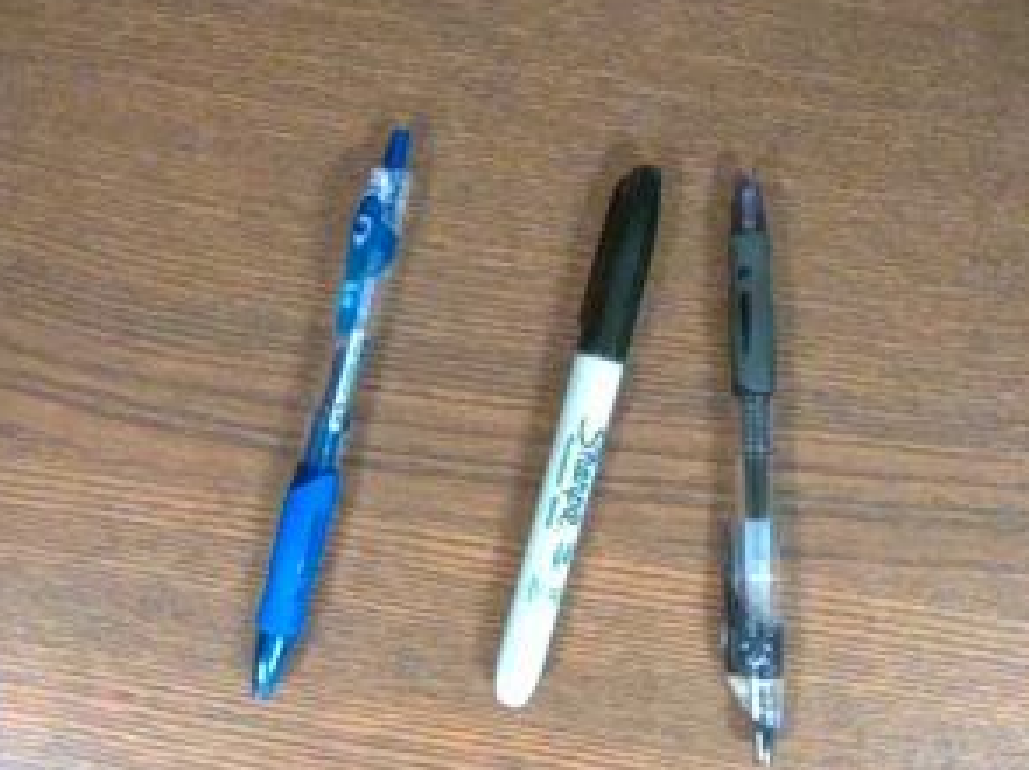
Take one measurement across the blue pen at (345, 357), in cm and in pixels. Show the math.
Physical span ≈ 14.5 cm
Edge pixels: (261, 699), (402, 128)
Span in pixels = √((402 − 261)² + (699 − 128)²) = 588 px
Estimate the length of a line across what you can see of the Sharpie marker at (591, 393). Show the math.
Physical span ≈ 13.6 cm
Edge pixels: (516, 706), (646, 165)
Span in pixels = √((646 − 516)² + (706 − 165)²) = 556 px
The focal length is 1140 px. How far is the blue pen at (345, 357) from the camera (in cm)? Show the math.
Depth = focal length × physical span ÷ span in pixels = 1140 × 14.5 ÷ 588 = 28.1 cm
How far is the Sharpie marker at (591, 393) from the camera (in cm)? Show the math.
Depth = focal length × physical span ÷ span in pixels = 1140 × 13.6 ÷ 556 = 27.9 cm
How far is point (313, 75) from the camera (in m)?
0.304
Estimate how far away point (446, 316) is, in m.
0.294
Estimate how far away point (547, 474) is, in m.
0.279
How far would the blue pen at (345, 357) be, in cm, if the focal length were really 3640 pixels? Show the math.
Depth = focal length × physical span ÷ span in pixels = 3640 × 14.5 ÷ 588 = 89.8 cm
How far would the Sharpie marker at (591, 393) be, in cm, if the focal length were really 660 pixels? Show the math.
Depth = focal length × physical span ÷ span in pixels = 660 × 13.6 ÷ 556 = 16.1 cm
